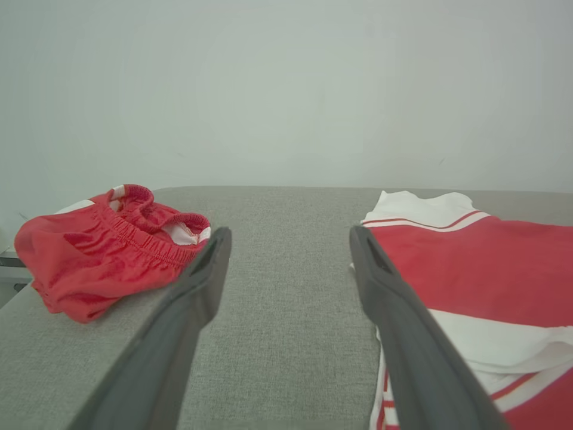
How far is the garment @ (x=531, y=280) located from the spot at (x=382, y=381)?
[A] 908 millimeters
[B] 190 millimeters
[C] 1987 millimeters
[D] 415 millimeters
B
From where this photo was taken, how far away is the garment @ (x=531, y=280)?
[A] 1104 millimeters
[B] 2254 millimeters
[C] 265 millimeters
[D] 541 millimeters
C
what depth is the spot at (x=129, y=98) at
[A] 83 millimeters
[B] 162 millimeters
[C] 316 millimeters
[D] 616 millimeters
D
